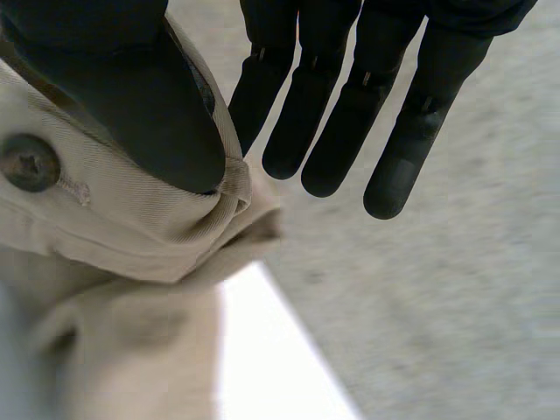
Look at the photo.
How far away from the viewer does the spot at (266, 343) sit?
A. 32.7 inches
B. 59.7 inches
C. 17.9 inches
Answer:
C
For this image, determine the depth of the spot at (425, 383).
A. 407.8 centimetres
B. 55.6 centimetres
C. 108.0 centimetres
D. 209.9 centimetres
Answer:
B
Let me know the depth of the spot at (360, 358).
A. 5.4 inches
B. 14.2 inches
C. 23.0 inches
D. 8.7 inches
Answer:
C
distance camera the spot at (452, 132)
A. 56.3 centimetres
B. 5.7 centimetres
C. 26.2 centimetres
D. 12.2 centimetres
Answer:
A
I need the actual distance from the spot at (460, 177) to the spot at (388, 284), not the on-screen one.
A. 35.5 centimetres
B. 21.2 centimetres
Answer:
B
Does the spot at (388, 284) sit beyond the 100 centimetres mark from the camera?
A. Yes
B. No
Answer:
B
